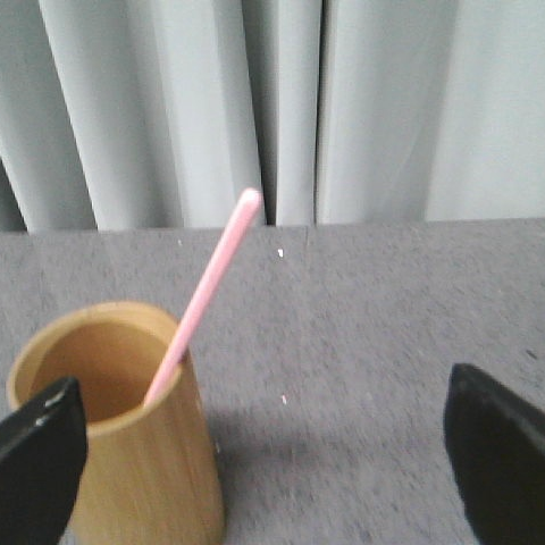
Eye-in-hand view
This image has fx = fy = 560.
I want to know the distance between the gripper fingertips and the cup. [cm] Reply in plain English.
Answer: Something like 15.5 centimetres.
